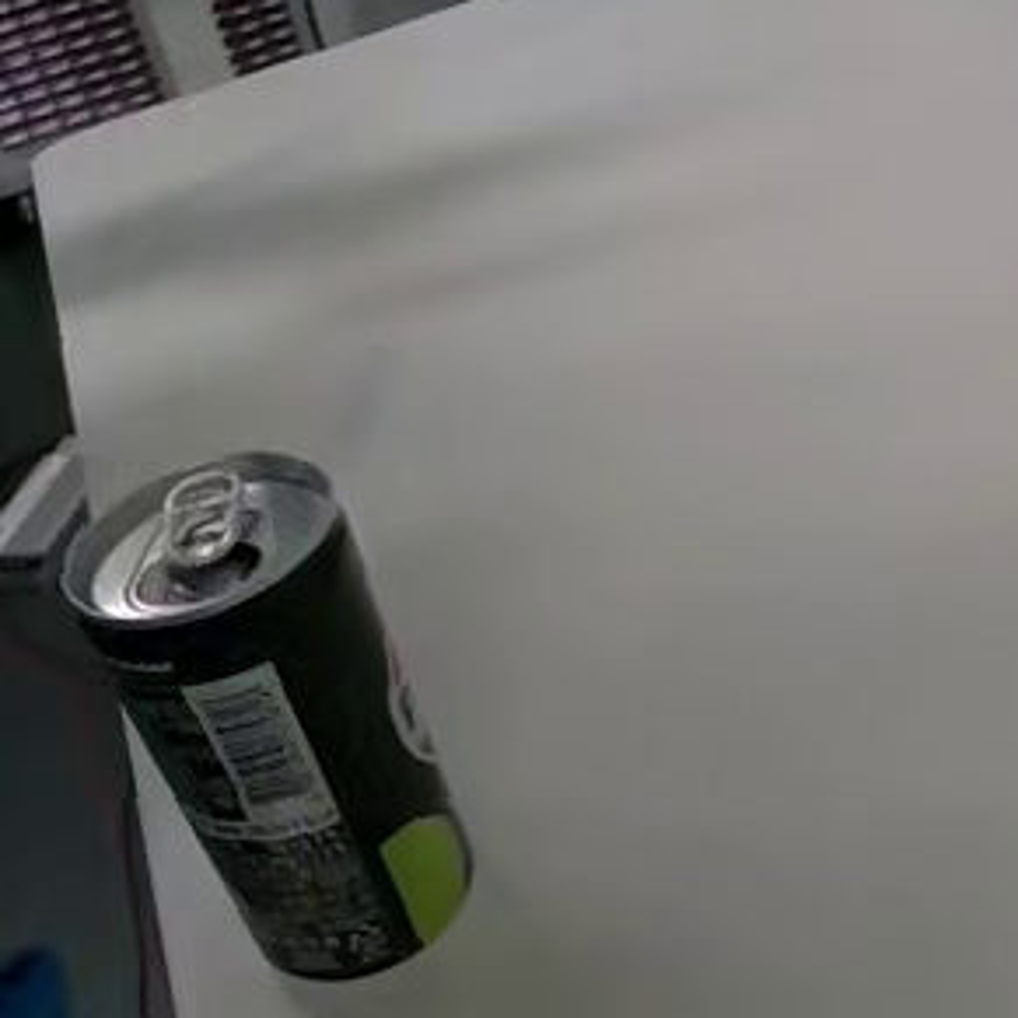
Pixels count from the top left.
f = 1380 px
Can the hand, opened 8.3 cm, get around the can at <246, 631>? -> yes
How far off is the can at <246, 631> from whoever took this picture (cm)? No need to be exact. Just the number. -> 24
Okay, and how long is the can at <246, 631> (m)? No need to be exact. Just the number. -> 0.11
